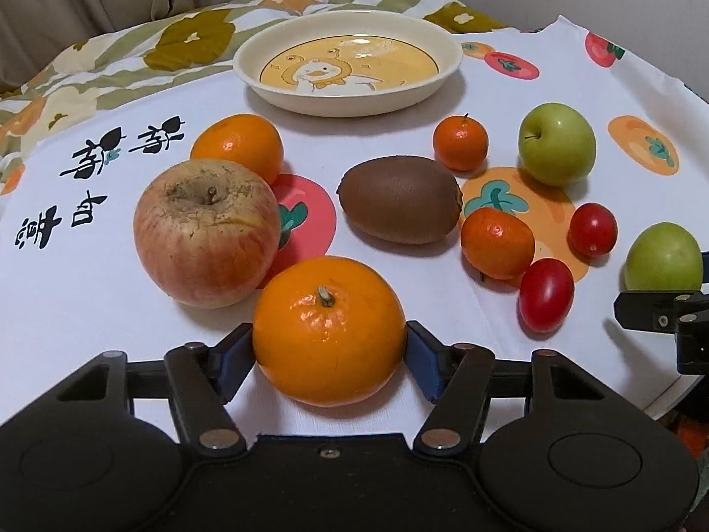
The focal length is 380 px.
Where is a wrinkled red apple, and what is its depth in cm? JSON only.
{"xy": [208, 217], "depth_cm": 14.6}
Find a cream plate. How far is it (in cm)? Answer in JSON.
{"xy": [356, 62], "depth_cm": 32.5}
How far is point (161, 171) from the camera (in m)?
0.26
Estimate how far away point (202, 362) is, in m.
0.10
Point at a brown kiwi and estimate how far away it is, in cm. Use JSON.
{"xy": [404, 199], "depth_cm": 18.2}
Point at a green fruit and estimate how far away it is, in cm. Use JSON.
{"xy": [557, 140], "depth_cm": 19.0}
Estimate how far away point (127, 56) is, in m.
0.87
